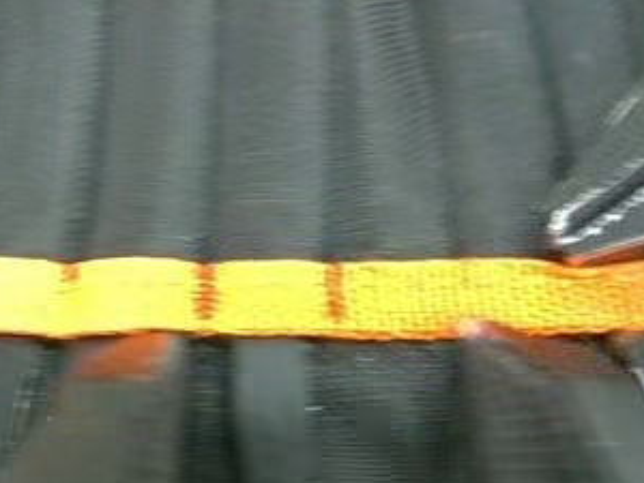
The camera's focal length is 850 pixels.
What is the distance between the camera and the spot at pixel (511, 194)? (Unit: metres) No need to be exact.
0.11

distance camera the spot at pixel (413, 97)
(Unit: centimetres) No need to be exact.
12

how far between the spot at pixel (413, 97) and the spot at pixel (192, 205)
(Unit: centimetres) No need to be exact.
3

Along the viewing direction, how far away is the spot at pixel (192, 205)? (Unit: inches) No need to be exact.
4

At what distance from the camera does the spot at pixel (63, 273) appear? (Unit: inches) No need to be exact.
4

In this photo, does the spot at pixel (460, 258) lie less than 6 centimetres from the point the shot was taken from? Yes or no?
no

